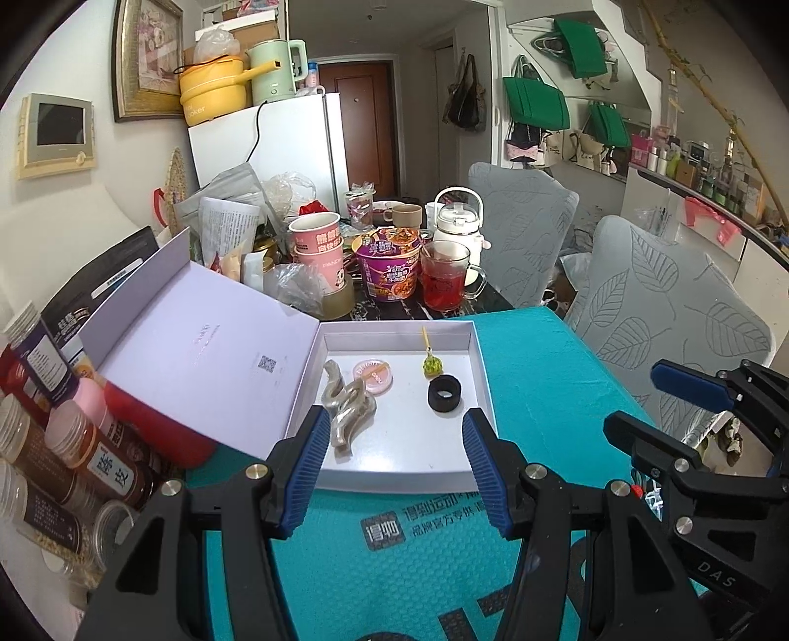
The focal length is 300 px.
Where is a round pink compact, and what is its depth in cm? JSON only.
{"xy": [376, 373], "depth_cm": 41.0}
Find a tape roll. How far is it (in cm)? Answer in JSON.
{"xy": [445, 388], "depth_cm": 37.9}
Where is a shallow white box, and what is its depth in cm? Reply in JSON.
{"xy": [206, 350], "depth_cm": 29.4}
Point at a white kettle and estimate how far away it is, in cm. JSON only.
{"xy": [458, 223], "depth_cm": 50.8}
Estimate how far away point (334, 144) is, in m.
0.844
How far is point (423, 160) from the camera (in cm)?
296.5
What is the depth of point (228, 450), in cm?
33.1
